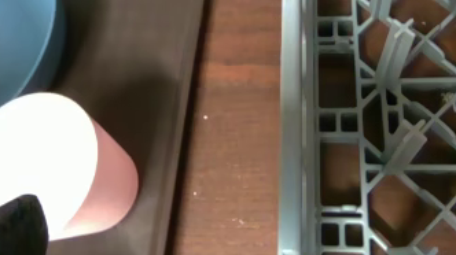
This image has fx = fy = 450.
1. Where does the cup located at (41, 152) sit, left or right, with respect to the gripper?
left
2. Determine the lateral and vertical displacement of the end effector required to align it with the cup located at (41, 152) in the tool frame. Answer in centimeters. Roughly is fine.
11 cm to the left, then 6 cm down
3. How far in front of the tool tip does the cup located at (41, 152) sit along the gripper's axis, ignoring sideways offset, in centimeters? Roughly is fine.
12 cm
